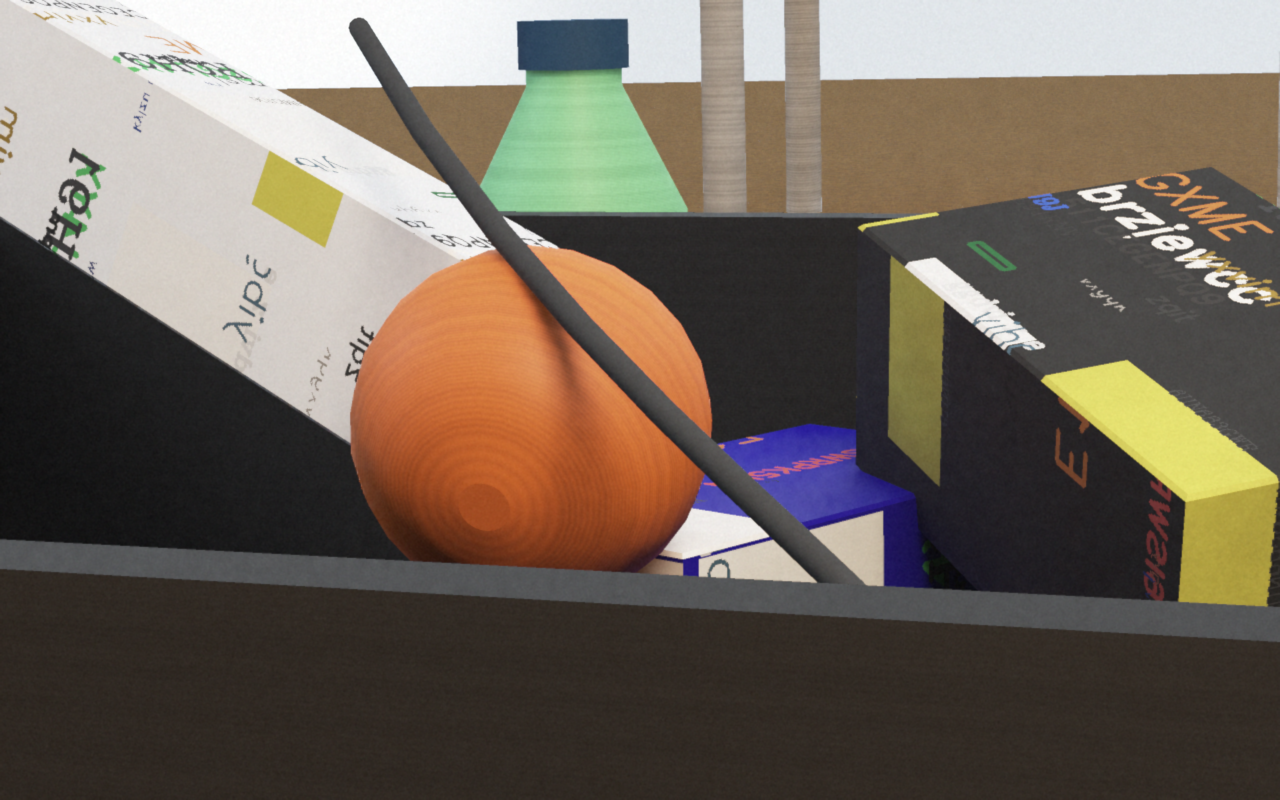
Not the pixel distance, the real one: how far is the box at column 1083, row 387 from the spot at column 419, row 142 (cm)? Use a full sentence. The distance of the box at column 1083, row 387 from the spot at column 419, row 142 is about 12.8cm.
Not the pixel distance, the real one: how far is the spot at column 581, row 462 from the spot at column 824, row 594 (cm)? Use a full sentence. The distance of the spot at column 581, row 462 from the spot at column 824, row 594 is about 17.5cm.
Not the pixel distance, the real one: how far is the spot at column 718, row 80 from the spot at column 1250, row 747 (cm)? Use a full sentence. The distance of the spot at column 718, row 80 from the spot at column 1250, row 747 is about 142.3cm.
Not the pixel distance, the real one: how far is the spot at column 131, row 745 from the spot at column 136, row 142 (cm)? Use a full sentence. The distance of the spot at column 131, row 745 from the spot at column 136, row 142 is about 28.8cm.
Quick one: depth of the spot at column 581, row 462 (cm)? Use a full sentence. The z-distance from the camera to the spot at column 581, row 462 is 40.7cm.
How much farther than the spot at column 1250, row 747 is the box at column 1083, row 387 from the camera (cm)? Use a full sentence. Compared with the spot at column 1250, row 747, the box at column 1083, row 387 is farther from the lens by 20.7cm.
